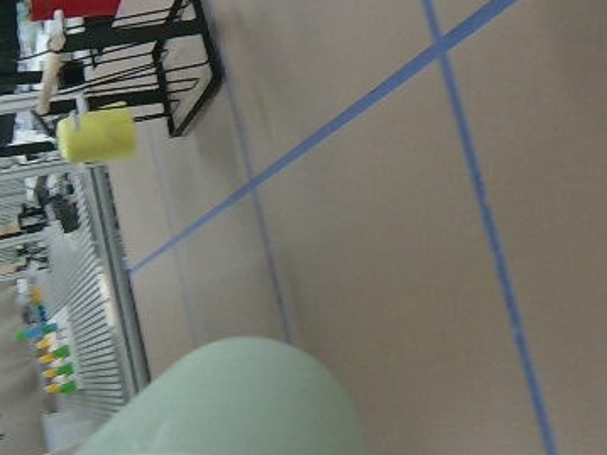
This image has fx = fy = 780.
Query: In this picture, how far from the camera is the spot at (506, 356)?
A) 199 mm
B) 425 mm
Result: B) 425 mm
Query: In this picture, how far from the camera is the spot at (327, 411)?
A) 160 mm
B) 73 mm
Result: A) 160 mm
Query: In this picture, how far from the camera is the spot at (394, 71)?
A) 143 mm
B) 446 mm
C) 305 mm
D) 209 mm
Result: B) 446 mm
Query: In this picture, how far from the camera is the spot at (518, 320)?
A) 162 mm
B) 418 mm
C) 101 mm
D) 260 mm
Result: B) 418 mm
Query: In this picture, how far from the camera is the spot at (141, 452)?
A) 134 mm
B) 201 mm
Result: A) 134 mm
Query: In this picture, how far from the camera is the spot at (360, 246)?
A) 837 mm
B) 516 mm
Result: B) 516 mm
